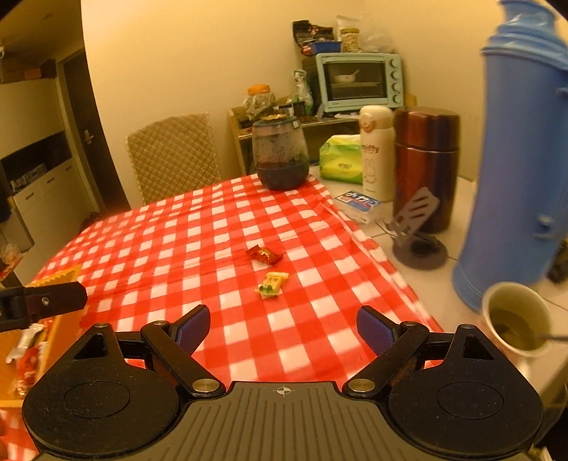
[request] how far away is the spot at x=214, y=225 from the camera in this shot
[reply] 51.6 cm
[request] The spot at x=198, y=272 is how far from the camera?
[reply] 40.0 cm
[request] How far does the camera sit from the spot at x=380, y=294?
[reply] 30.9 cm
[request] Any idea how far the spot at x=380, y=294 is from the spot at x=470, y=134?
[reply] 93.4 cm
